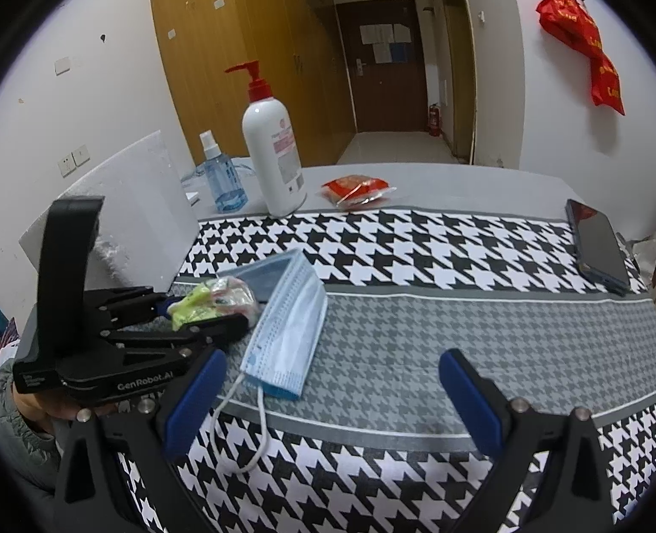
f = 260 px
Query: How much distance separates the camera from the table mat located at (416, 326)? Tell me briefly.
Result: Looks like 6.8 in.
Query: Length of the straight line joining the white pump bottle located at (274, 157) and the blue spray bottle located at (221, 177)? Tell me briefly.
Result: Best guess: 4.5 in.
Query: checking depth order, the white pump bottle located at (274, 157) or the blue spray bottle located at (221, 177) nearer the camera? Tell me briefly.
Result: The white pump bottle is closer.
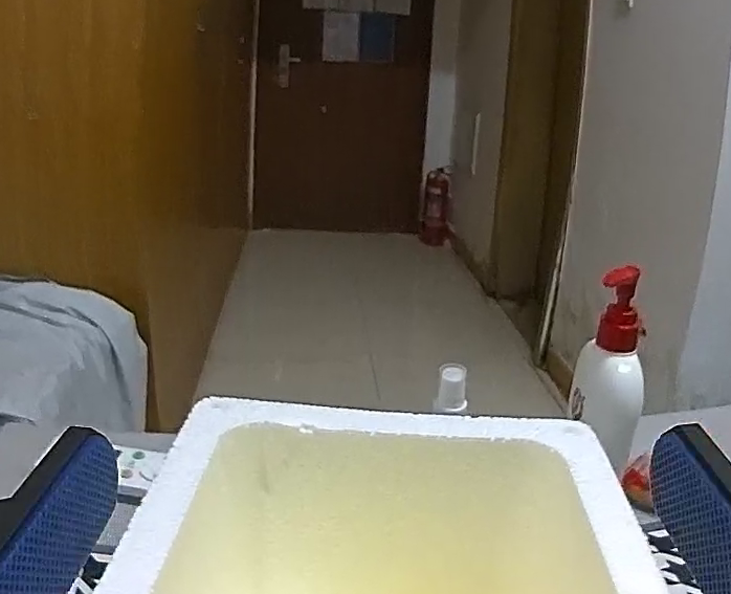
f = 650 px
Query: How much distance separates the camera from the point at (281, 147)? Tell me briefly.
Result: Looks like 149.3 in.
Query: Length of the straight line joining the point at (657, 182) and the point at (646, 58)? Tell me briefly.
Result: Best guess: 14.1 in.
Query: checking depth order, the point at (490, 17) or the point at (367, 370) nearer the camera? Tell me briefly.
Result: The point at (367, 370) is closer.
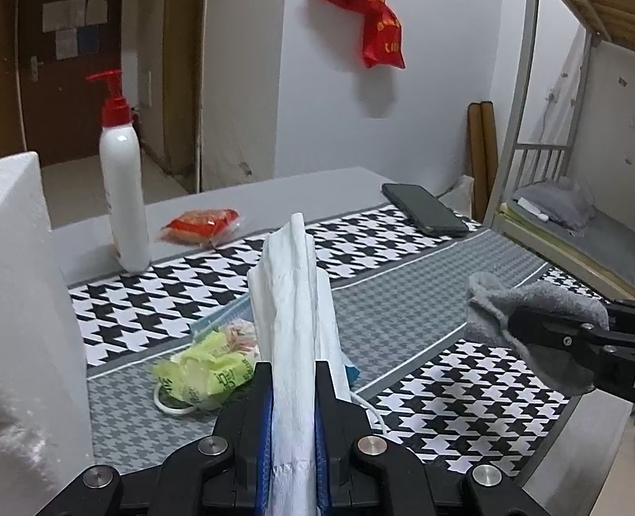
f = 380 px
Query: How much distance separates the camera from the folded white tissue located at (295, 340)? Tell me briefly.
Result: Looks like 4.4 in.
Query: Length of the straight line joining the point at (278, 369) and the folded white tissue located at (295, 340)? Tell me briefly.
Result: Best guess: 0.4 in.
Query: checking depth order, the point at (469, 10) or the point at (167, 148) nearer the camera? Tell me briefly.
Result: The point at (469, 10) is closer.
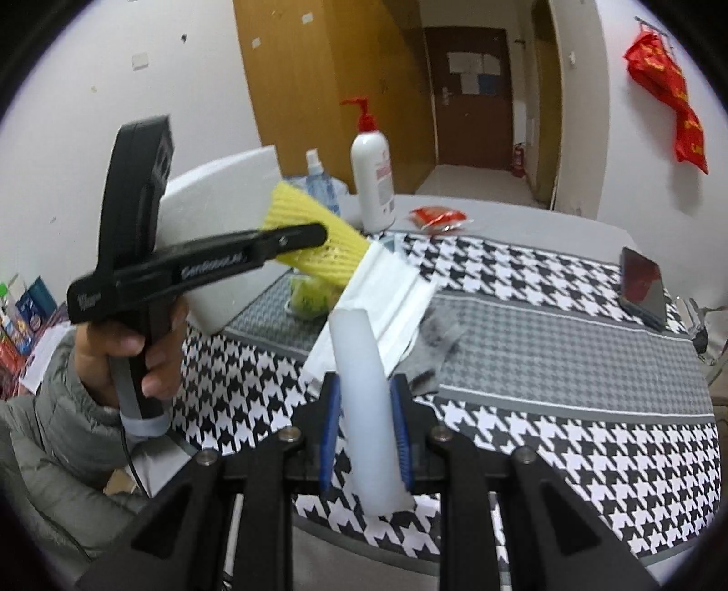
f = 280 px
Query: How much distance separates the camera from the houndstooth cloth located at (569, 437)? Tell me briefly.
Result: Looks like 5.7 in.
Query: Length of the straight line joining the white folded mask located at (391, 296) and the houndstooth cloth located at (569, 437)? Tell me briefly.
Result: Best guess: 7.1 in.
